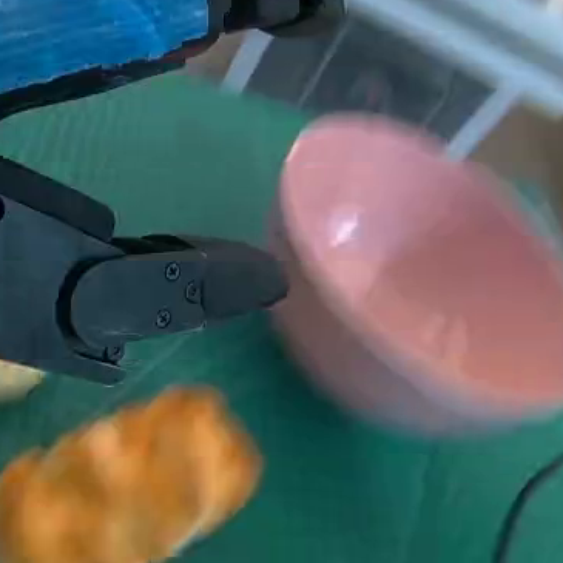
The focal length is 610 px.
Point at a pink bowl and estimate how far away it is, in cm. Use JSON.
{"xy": [438, 318], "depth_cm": 38.6}
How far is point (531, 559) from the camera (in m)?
0.339
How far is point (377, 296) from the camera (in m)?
0.405
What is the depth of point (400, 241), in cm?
41.1
